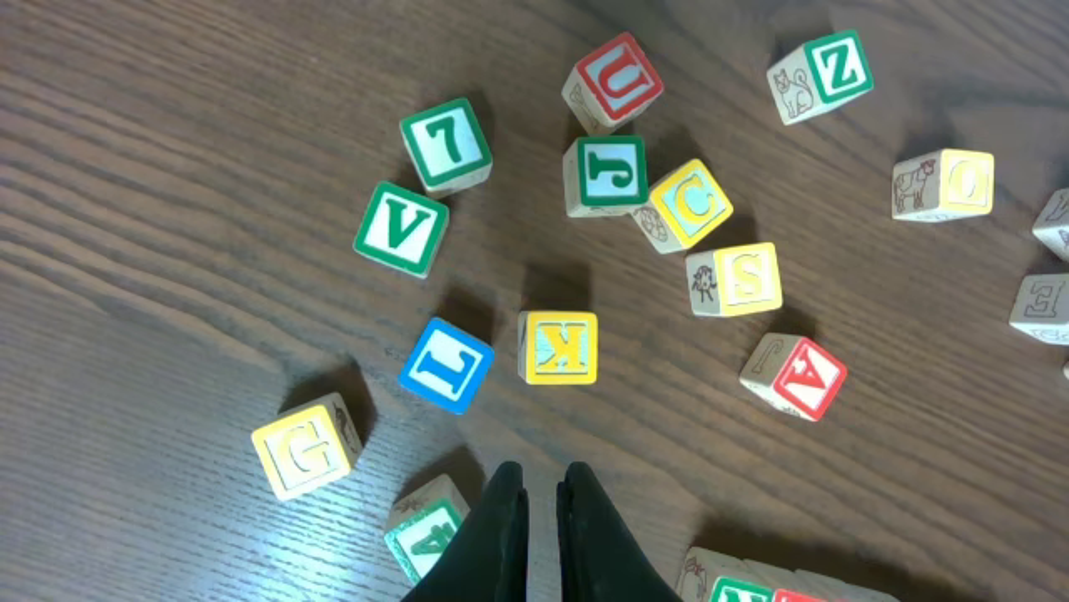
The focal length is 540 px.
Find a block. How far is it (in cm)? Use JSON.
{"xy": [306, 445], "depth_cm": 21.1}
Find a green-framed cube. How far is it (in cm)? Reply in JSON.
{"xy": [406, 218], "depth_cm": 21.7}
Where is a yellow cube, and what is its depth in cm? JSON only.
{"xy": [558, 333], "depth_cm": 22.7}
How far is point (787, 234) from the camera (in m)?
0.276
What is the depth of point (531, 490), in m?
0.256
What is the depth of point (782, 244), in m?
0.276
